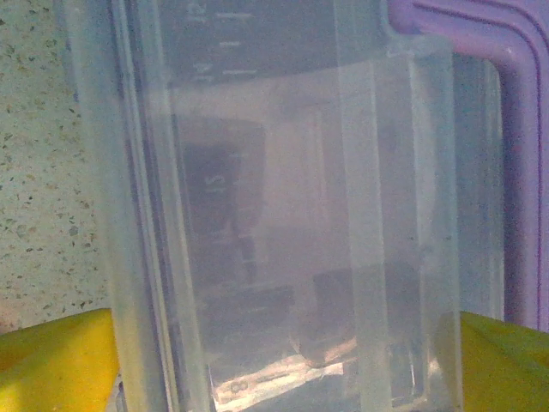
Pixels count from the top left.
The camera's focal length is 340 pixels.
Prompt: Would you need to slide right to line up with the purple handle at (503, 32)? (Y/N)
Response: Y

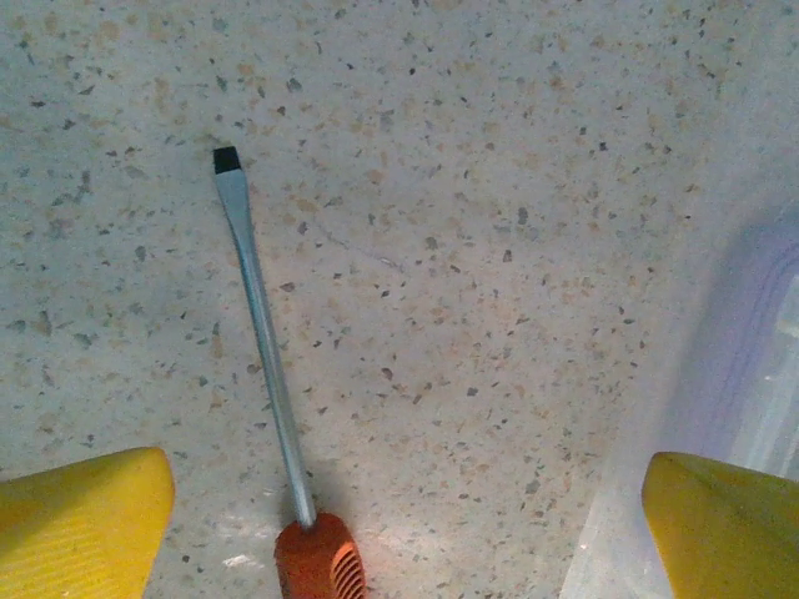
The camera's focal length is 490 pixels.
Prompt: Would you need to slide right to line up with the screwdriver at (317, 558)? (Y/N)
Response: N

